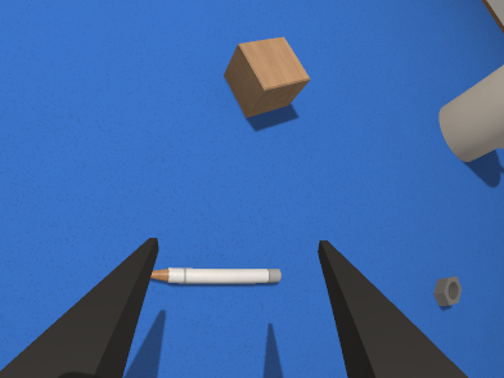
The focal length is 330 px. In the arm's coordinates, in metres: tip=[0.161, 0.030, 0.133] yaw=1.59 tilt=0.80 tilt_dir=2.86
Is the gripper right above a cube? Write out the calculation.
Cube: pixel (265, 75)
Where the gripper would land if lowered vertically: (195, 262)
Gap right in the image ≈ 0.032 m
Gap up in the image ≈ 0.122 m
Image right, in the arm's axes = (cos(yaw), sin(yaw)) = (cos(1.59), sin(1.59)) = (-0.019, 1.000)
Image up, in the arm's axes = (-sin(yaw), cos(yaw)) = (-1.000, -0.019)
Move = gap right × image right + gap up × image up = 0.032 × (-0.019, 1.000) + 0.122 × (-1.000, -0.019) = (-0.123, 0.030) m
New position = tip + move = (0.161, 0.030) + (-0.123, 0.030) = (0.038, 0.060) m
Length of the move = √((-0.123)² + 0.030²) = 0.127 m
Lined up (within 0.02 m)? 0.127 ≥ 0.02, so no
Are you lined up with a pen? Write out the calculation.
Pen: pixel (217, 275)
Where the gripper would land if lowered vertically: (195, 262)
Gap right in the image ≈ 0.013 m
Gap up in the image ≈ -0.008 m
Image right, in the arm's axes = (cos(yaw), sin(yaw)) = (cos(1.59), sin(1.59)) = (-0.019, 1.000)
Image up, in the arm's axes = (-sin(yaw), cos(yaw)) = (-1.000, -0.019)
Move = gap right × image right + gap up × image up = 0.013 × (-0.019, 1.000) + (-0.008) × (-1.000, -0.019) = (0.008, 0.013) m
New position = tip + move = (0.161, 0.030) + (0.008, 0.013) = (0.169, 0.043) m
Length of the move = √(0.008² + 0.013²) = 0.015 m
Lined up (within 0.02 m)? 0.015 < 0.02, so yes
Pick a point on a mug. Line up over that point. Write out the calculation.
Mug: pixel (490, 116)
Where the gripper would land if lowered vertically: (195, 262)
Gap right in the image ≈ 0.276 m
Gap up in the image ≈ 0.135 m
Image right, in the arm's axes = (cos(yaw), sin(yaw)) = (cos(1.59), sin(1.59)) = (-0.019, 1.000)
Image up, in the arm's axes = (-sin(yaw), cos(yaw)) = (-1.000, -0.019)
Move = gap right × image right + gap up × image up = 0.276 × (-0.019, 1.000) + 0.135 × (-1.000, -0.019) = (-0.140, 0.273) m
New position = tip + move = (0.161, 0.030) + (-0.140, 0.273) = (0.021, 0.303) m
Length of the move = √((-0.140)² + 0.273²) = 0.307 m
Lined up before the move (within 0.02 m)? 0.307 ≥ 0.02, so no
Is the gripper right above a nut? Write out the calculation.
Nut: pixel (442, 291)
Where the gripper would land if lowered vertically: (195, 262)
Gap right in the image ≈ 0.218 m
Gap up in the image ≈ -0.028 m
Image right, in the arm's axes = (cos(yaw), sin(yaw)) = (cos(1.59), sin(1.59)) = (-0.019, 1.000)
Image up, in the arm's axes = (-sin(yaw), cos(yaw)) = (-1.000, -0.019)
Move = gap right × image right + gap up × image up = 0.218 × (-0.019, 1.000) + (-0.028) × (-1.000, -0.019) = (0.024, 0.219) m
New position = tip + move = (0.161, 0.030) + (0.024, 0.219) = (0.185, 0.249) m
Length of the move = √(0.024² + 0.219²) = 0.220 m
Lined up (within 0.02 m)? 0.220 ≥ 0.02, so no
